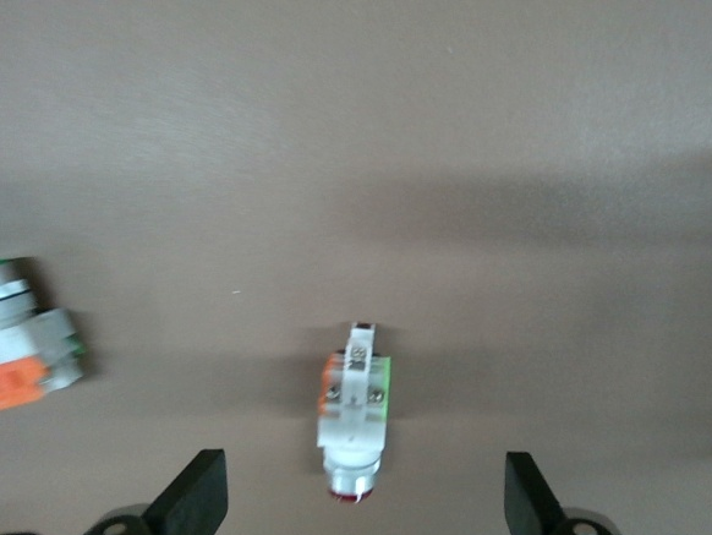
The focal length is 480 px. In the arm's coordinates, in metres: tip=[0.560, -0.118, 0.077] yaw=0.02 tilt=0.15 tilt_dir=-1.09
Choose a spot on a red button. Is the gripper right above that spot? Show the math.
Red button: at (354, 410)
Going straight down, the gripper lands at: (364, 414)
Gap right in the image ≈ -0.004 m
Gap up in the image ≈ 0.002 m
Image right, in the arm's axes = (cos(yaw), sin(yaw)) = (cos(0.02), sin(0.02)) = (1.000, 0.020)
Image up, in the arm's axes = (-sin(yaw), cos(yaw)) = (-0.020, 1.000)
Move = gap right × image right + gap up × image up = -0.004 × (1.000, 0.020) + 0.002 × (-0.020, 1.000) = (-0.004, 0.002) m
Goal = tip + move = (0.560, -0.118) + (-0.004, 0.002) = (0.556, -0.116) m
Distance to move = √((-0.004)² + 0.002²) = 0.004 m
Lined up (within 0.02 m)? 0.004 < 0.02, so yes
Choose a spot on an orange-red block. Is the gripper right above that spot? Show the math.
Orange-red block: at (31, 355)
Going straight down, the gripper lands at: (364, 414)
Gap right in the image ≈ -0.142 m
Gap up in the image ≈ 0.032 m
Image right, in the arm's axes = (cos(yaw), sin(yaw)) = (cos(0.02), sin(0.02)) = (1.000, 0.020)
Image up, in the arm's axes = (-sin(yaw), cos(yaw)) = (-0.020, 1.000)
Move = gap right × image right + gap up × image up = -0.142 × (1.000, 0.020) + 0.032 × (-0.020, 1.000) = (-0.143, 0.029) m
Goal = tip + move = (0.560, -0.118) + (-0.143, 0.029) = (0.417, -0.089) m
Distance to move = √((-0.143)² + 0.029²) = 0.146 m
Lined up (within 0.02 m)? 0.146 ≥ 0.02, so no
